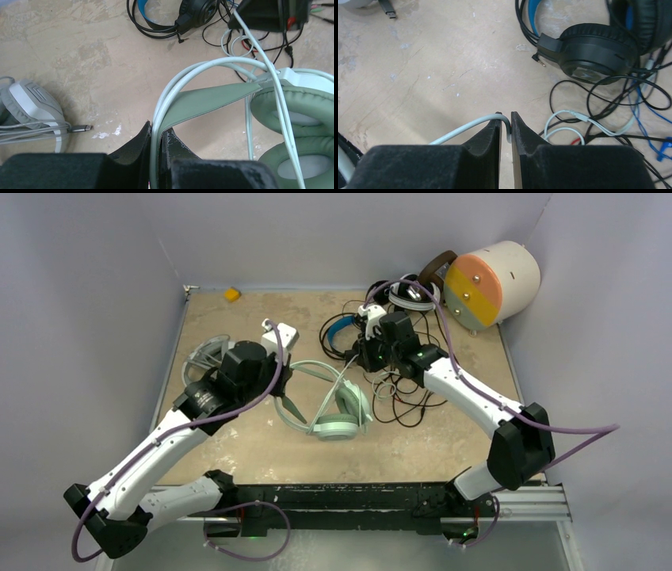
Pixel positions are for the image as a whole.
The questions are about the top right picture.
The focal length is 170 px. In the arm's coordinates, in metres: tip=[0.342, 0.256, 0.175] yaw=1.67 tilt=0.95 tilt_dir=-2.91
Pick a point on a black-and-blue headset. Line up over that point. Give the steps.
Black-and-blue headset: pixel (590, 51)
Going straight down, the gripper lands at: (524, 109)
Gap right in the image ≈ 0.089 m
Gap up in the image ≈ 0.072 m
Image right, in the arm's axes = (cos(yaw), sin(yaw)) = (cos(1.67), sin(1.67)) = (-0.099, 0.995)
Image up, in the arm's axes = (-sin(yaw), cos(yaw)) = (-0.995, -0.099)
Move = gap right × image right + gap up × image up = 0.089 × (-0.099, 0.995) + 0.072 × (-0.995, -0.099) = (-0.080, 0.081) m
Goal = tip + move = (0.342, 0.256) + (-0.080, 0.081) = (0.262, 0.337) m
Distance to move = √((-0.080)² + 0.081²) = 0.114 m
Lined up already (within 0.02 m)? 0.114 ≥ 0.02, so no
